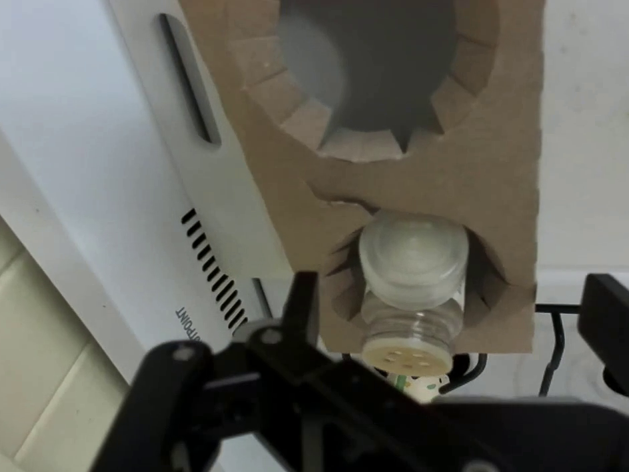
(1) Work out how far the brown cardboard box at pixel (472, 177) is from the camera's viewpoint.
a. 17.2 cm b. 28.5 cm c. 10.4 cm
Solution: a
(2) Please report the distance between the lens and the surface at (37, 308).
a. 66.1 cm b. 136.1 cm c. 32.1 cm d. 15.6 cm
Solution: c
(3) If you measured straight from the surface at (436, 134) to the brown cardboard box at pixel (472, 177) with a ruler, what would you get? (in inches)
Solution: 0.8 in
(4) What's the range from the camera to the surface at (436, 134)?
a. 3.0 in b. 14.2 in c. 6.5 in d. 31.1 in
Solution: c
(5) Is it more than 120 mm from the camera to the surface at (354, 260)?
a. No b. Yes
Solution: b
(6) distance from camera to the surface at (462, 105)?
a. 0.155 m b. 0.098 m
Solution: a
